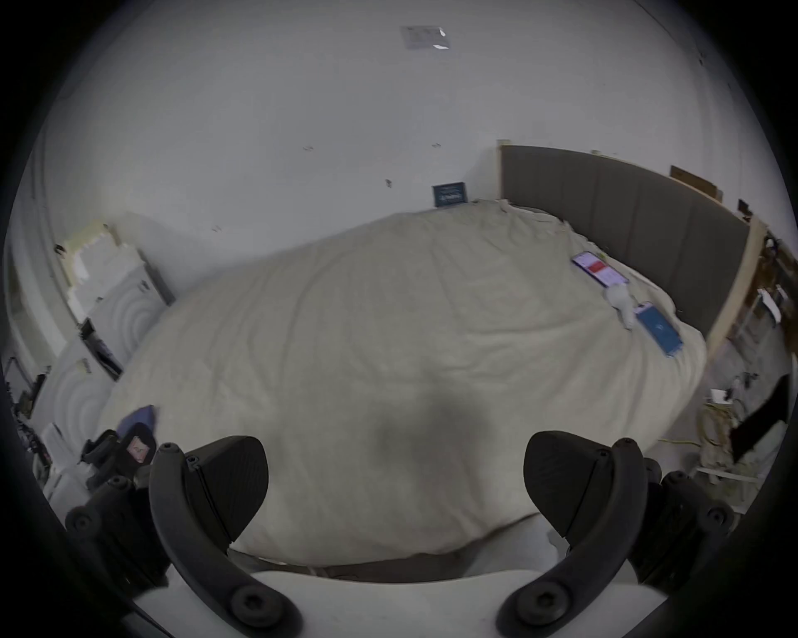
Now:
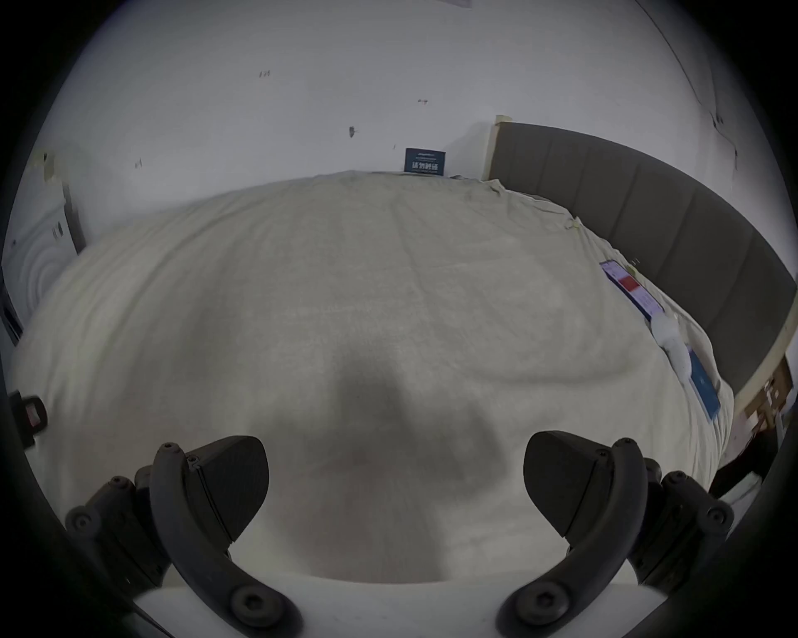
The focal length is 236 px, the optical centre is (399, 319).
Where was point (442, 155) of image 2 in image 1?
[461, 185]
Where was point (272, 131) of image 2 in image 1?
[327, 192]
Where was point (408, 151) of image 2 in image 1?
[434, 188]
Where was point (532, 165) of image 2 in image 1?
[529, 182]
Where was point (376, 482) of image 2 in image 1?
[434, 367]
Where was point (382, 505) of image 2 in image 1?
[436, 373]
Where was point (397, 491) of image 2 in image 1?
[441, 369]
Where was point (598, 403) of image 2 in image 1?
[537, 340]
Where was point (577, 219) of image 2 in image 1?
[565, 223]
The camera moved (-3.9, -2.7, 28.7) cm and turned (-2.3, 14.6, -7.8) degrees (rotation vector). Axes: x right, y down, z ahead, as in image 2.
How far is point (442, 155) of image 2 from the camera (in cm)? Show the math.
Same point in image 1: (461, 185)
Lens distortion: too large to triangulate
Estimated depth ≈ 84.3 cm
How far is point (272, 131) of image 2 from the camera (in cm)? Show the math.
Same point in image 1: (327, 192)
Lens distortion: too large to triangulate
Estimated depth ≈ 60.8 cm
